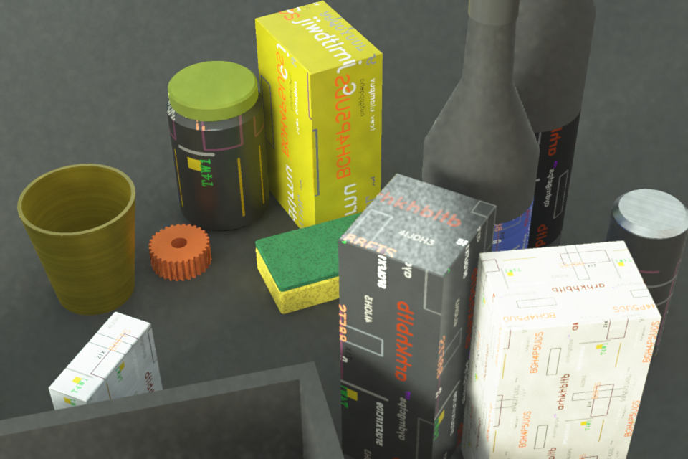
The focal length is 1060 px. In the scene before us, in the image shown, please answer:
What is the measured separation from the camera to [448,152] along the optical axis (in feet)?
2.22

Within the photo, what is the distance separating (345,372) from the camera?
2.248ft

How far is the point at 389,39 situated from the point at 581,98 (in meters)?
0.44

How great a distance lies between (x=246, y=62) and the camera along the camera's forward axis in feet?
3.76

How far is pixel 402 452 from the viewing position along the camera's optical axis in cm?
70.4

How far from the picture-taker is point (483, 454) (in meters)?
0.67

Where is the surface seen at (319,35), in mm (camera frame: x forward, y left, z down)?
(841, 19, -153)

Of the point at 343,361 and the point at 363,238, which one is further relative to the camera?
the point at 343,361

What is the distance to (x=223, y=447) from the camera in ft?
2.15

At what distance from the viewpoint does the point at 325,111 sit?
2.707 ft

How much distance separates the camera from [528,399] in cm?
61.7

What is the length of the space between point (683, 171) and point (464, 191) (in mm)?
389

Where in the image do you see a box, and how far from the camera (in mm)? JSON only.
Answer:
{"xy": [557, 353], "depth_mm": 594}

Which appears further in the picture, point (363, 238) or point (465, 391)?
point (465, 391)

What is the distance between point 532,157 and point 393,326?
0.483 feet

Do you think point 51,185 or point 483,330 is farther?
point 51,185

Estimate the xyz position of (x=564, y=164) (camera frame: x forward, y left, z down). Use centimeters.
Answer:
(80.1, -16.6, -4.9)

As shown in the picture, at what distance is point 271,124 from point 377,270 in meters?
0.33
